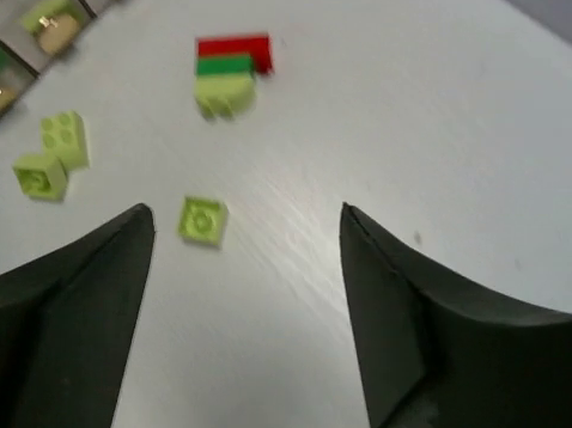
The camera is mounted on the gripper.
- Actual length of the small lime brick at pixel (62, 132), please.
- 51mm
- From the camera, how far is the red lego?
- 396mm
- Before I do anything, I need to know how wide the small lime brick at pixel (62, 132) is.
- 34mm
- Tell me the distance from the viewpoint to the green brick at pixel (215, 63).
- 395mm
